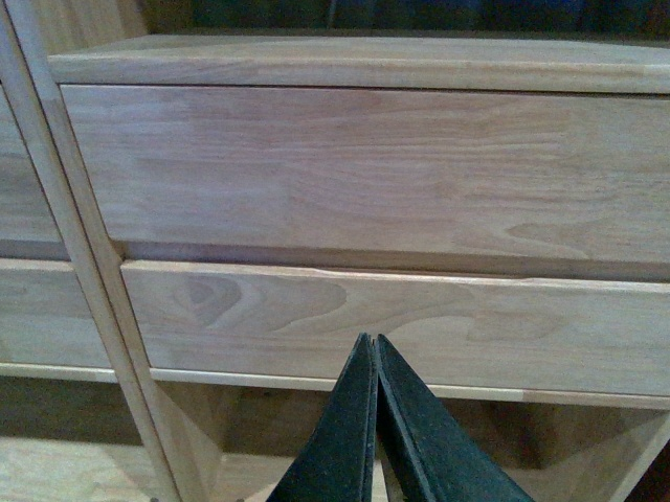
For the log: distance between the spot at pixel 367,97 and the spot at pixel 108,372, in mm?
405 mm

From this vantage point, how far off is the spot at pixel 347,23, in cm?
57.8 cm

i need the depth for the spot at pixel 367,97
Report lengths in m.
0.287 m

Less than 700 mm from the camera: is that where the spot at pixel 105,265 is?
Yep

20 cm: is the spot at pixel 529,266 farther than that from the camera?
Yep

